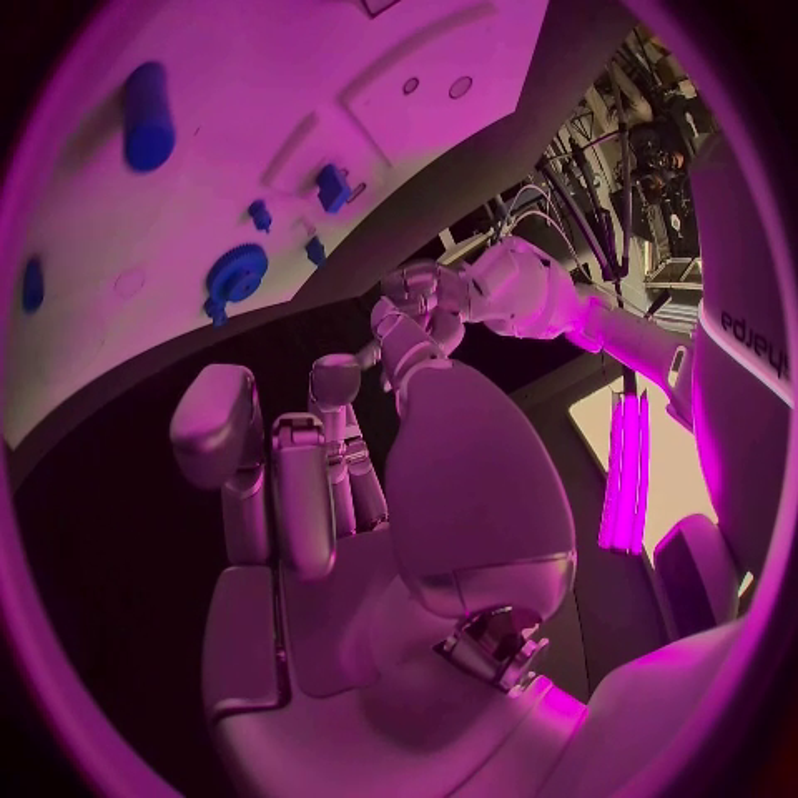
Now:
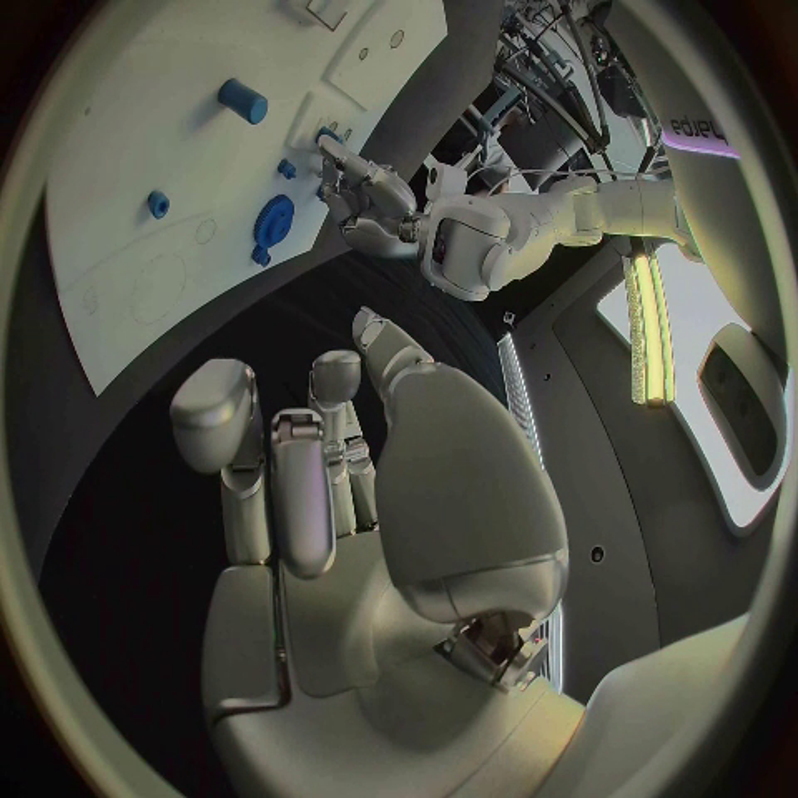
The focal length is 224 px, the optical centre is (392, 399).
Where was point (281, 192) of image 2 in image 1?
[251, 240]
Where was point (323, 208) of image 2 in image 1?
[309, 266]
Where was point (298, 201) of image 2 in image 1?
[274, 257]
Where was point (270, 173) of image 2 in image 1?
[234, 215]
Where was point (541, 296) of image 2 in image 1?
[516, 386]
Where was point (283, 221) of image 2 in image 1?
[249, 279]
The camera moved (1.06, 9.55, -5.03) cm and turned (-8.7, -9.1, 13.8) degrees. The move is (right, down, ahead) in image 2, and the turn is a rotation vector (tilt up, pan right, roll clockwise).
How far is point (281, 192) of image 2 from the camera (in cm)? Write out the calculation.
Match in image 1: (251, 240)
Lens distortion: too large to triangulate
Estimated depth ≈ 20.7 cm
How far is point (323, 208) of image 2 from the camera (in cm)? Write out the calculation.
Match in image 1: (309, 266)
Lens distortion: too large to triangulate
Estimated depth ≈ 31.8 cm
